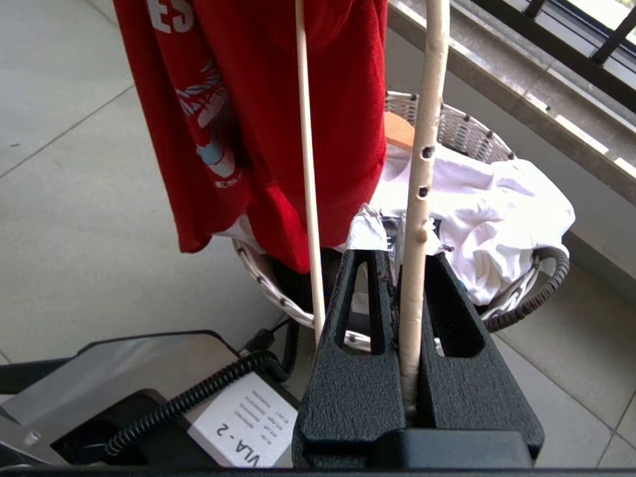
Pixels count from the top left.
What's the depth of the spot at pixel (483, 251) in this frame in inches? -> 18.6 in
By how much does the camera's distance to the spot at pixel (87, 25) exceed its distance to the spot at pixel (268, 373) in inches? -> 18.8 in
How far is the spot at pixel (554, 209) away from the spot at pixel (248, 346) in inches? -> 16.6 in
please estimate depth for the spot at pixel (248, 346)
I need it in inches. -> 22.7 in
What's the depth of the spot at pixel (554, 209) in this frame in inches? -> 19.4 in
